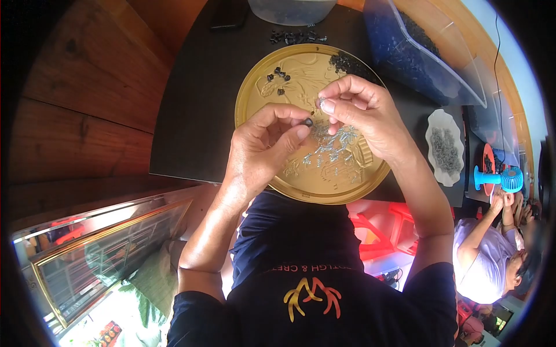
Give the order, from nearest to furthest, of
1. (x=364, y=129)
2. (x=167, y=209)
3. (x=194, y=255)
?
(x=364, y=129) < (x=194, y=255) < (x=167, y=209)

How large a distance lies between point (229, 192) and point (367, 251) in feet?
2.01

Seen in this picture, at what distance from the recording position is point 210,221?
0.753ft

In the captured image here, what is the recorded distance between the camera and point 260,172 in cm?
18.7

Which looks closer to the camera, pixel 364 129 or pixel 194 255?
pixel 364 129

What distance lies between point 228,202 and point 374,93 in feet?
0.71

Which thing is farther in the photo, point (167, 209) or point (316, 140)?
point (167, 209)

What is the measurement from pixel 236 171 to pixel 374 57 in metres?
0.36

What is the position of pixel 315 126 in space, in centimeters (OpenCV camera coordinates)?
(5.7, -8.9, 28.1)

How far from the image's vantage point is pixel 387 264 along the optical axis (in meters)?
0.54

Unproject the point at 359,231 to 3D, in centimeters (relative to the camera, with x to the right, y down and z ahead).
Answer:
(49.9, 32.3, 101.9)

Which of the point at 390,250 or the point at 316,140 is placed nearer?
the point at 316,140

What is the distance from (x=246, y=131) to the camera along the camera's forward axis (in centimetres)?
17.7

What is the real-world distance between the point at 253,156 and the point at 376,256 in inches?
26.18

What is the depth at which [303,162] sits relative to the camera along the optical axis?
28.4 cm

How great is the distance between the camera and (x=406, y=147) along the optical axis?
6.60 inches

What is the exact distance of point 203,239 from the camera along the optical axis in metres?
0.25

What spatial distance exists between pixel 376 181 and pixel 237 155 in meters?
0.25

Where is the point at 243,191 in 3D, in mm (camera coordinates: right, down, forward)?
(-41, 13, 197)

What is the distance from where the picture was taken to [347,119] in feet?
0.57

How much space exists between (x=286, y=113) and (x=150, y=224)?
0.63 m

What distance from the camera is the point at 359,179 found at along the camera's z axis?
0.953 feet

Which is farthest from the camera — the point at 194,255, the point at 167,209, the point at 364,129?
the point at 167,209
